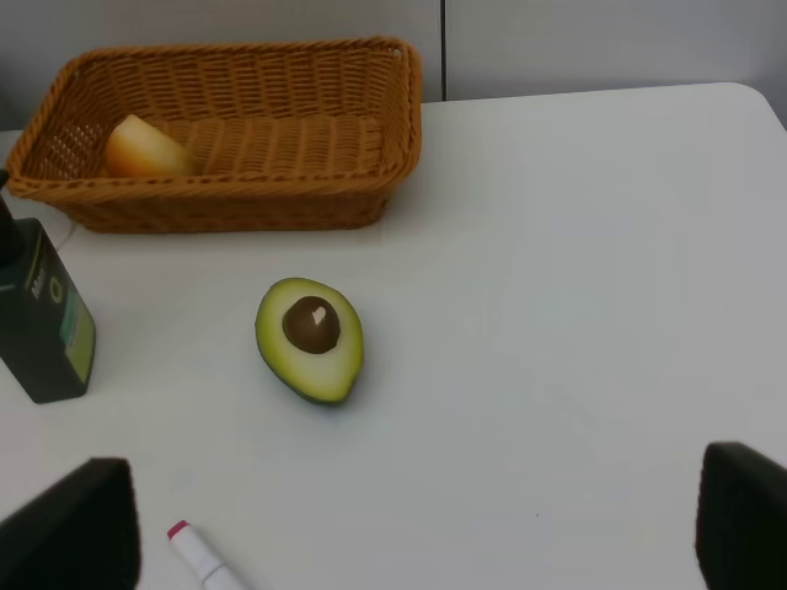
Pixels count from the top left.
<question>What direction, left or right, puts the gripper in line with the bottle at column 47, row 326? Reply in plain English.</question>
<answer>With respect to the fingers, the bottle at column 47, row 326 is located on the left.</answer>
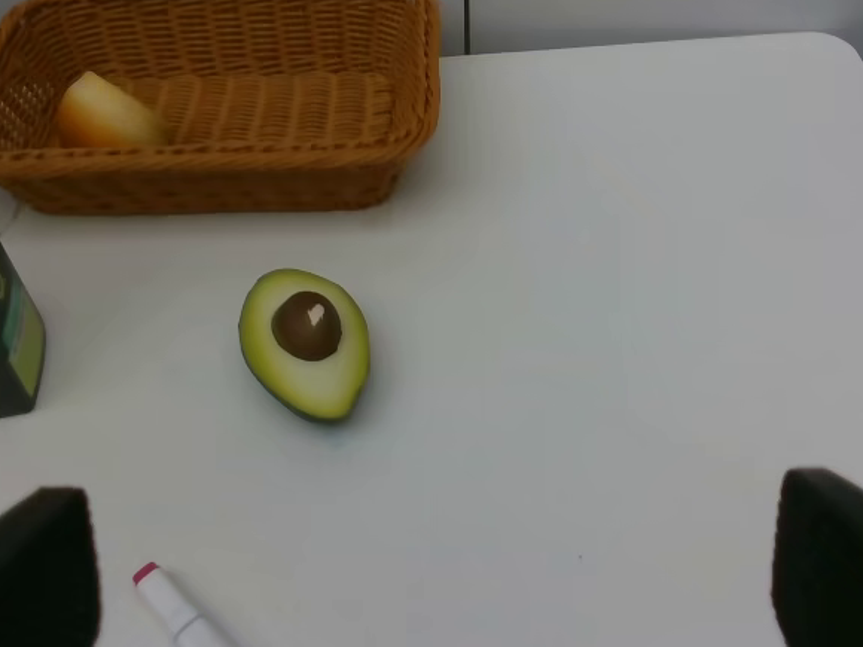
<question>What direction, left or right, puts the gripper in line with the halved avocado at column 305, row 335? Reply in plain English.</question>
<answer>With respect to the fingers, the halved avocado at column 305, row 335 is located on the left.</answer>
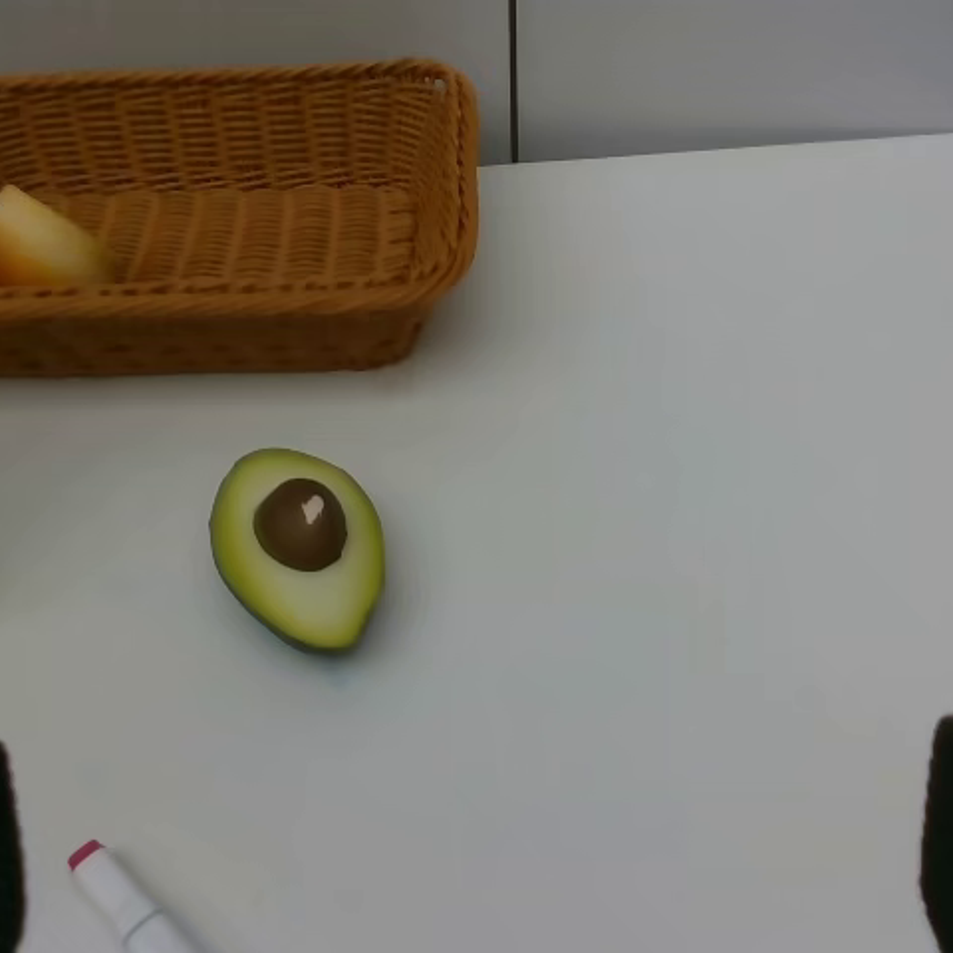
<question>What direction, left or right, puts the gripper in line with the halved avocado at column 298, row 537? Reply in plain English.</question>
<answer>With respect to the fingers, the halved avocado at column 298, row 537 is located on the left.</answer>
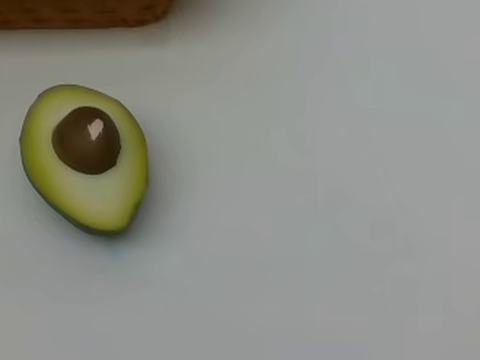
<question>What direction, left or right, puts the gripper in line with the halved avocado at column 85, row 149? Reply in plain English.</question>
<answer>With respect to the fingers, the halved avocado at column 85, row 149 is located on the left.</answer>
